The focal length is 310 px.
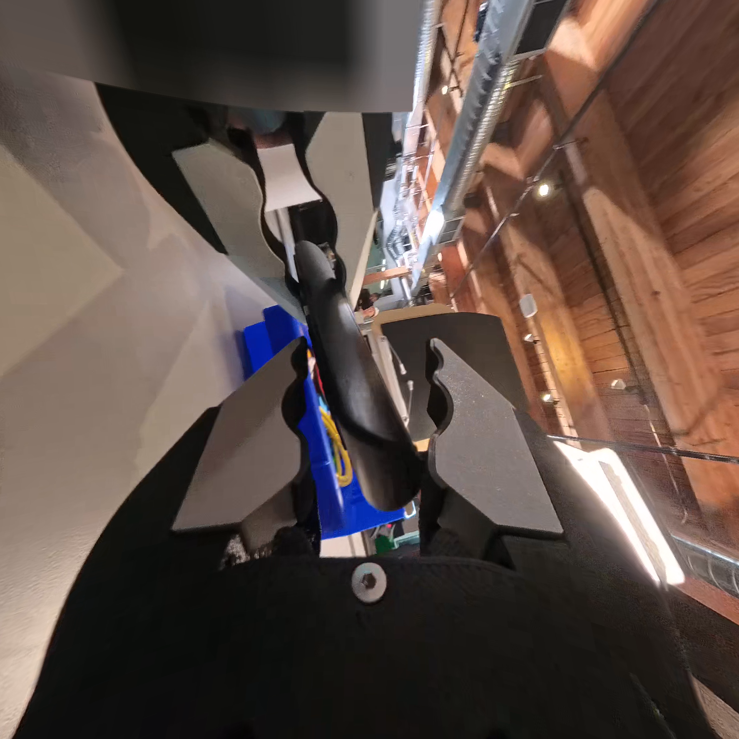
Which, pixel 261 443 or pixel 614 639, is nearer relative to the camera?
pixel 614 639

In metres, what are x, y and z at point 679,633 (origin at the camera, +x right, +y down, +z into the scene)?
(2.055, 1.749, 2.053)

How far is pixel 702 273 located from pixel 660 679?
10.522 ft

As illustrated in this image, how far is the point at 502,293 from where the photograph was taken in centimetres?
490.6

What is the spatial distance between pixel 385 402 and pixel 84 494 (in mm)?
101

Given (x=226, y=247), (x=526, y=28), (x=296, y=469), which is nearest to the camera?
(x=296, y=469)

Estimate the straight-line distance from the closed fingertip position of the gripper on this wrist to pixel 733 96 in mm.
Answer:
3109

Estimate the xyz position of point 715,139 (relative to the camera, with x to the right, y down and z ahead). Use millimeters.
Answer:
(2147, -1429, 1923)

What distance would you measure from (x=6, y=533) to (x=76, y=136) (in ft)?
0.523

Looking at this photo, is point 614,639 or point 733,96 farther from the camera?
point 733,96

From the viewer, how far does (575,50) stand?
2.564m

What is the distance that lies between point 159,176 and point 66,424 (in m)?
0.092

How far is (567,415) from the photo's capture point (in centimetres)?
349.6

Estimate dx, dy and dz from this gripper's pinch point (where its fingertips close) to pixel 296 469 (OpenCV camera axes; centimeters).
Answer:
(-1.6, 3.8, -8.0)

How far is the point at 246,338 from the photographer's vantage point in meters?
0.278

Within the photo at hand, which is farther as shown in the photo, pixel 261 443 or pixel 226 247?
pixel 226 247

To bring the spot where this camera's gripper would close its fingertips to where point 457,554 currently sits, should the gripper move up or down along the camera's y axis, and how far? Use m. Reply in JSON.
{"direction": "down", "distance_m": 0.050}

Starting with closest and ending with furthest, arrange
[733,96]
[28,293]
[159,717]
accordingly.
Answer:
[159,717] < [28,293] < [733,96]

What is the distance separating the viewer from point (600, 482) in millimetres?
556

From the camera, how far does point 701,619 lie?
6.925 ft

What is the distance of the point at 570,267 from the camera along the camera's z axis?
133.09 inches

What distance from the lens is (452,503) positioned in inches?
2.70

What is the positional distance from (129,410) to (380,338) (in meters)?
0.609

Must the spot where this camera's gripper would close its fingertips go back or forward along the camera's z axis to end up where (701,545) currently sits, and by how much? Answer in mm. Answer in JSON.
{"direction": "forward", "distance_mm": 1747}

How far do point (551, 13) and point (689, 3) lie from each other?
77.1cm

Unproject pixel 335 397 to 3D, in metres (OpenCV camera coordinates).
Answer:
(-0.011, 0.009, 0.101)

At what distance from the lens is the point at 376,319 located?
74.6cm
